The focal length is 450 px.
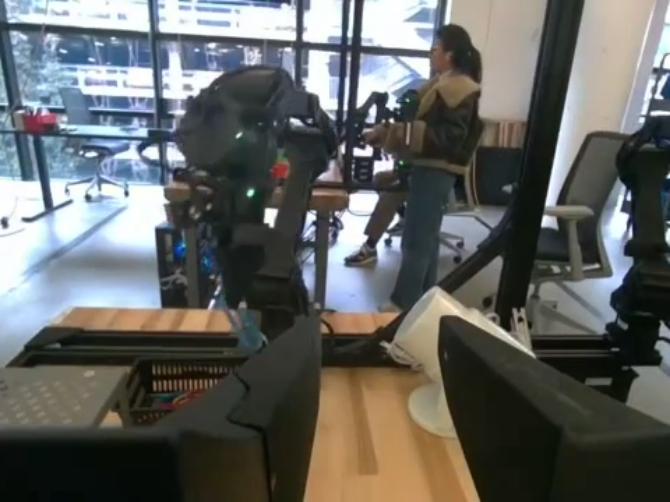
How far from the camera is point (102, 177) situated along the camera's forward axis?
4.35 metres

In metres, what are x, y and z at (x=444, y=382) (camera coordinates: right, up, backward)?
(0.025, -0.030, -0.100)

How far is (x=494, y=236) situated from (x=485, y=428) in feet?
2.03

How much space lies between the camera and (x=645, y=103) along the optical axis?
12.713ft

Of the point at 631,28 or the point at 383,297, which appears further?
the point at 631,28

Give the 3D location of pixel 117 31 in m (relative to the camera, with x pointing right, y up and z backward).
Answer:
(-1.820, 1.843, -3.810)

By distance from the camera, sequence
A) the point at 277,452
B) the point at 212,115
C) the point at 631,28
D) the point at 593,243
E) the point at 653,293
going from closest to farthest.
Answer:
the point at 277,452, the point at 212,115, the point at 653,293, the point at 593,243, the point at 631,28

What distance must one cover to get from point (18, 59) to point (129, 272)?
235.2cm

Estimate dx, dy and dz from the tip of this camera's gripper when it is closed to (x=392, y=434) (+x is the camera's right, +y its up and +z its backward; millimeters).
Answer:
(62, -214, -463)

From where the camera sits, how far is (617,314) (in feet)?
2.48

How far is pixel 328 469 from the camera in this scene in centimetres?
51.4

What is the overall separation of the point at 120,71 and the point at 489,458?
14.903 feet

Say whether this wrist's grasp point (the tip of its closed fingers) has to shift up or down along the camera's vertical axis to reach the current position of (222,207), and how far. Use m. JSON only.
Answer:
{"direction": "up", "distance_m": 0.069}

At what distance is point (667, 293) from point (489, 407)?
78.2 cm

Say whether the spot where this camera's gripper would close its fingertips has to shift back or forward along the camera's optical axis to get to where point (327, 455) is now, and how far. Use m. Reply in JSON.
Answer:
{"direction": "forward", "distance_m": 0.426}

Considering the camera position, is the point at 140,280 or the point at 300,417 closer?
the point at 300,417

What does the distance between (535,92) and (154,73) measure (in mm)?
4015

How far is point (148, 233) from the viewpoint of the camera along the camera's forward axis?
3765 millimetres

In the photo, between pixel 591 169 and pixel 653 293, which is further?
pixel 591 169

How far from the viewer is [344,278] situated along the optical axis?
2.97 metres

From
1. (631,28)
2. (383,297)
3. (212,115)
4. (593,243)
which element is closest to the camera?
(212,115)

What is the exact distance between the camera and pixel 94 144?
13.745 feet

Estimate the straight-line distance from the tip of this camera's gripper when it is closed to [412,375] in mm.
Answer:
619

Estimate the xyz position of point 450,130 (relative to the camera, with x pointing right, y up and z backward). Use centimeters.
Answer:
(52.5, 55.0, -205.4)

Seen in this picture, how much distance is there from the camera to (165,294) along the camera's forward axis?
2.49 meters

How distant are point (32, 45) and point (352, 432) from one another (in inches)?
179.73

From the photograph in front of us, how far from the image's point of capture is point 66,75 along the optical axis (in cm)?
390.4
